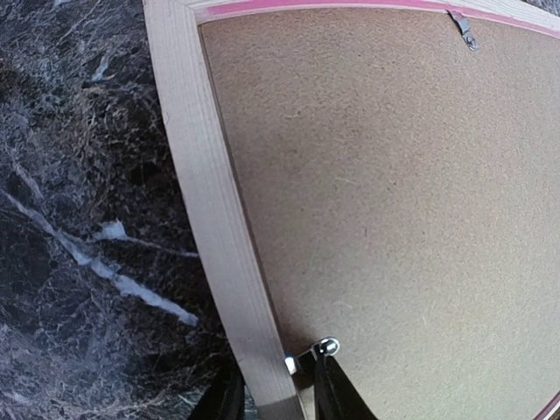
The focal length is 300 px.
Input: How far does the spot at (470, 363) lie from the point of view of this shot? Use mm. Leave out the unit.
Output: 120
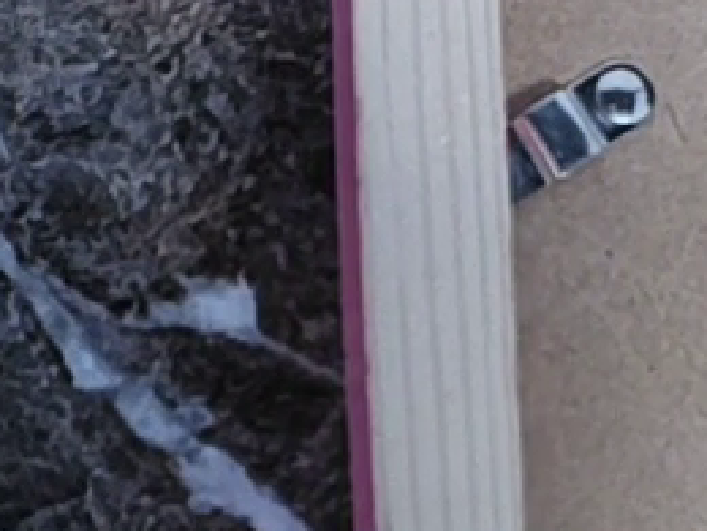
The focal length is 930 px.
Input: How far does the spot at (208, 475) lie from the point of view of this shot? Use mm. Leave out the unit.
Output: 101
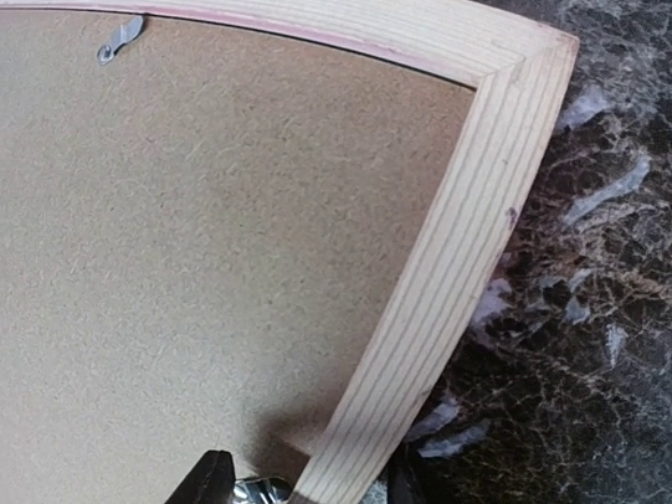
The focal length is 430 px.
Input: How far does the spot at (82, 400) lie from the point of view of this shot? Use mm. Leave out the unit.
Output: 133
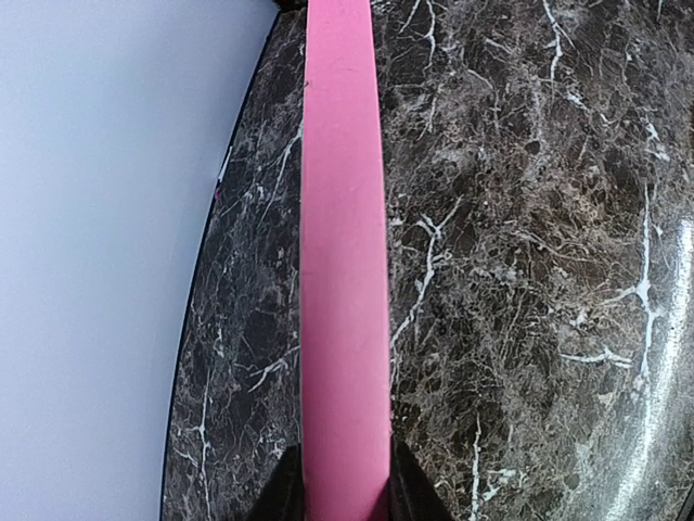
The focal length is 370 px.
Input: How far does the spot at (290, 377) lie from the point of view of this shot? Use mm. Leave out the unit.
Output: 446
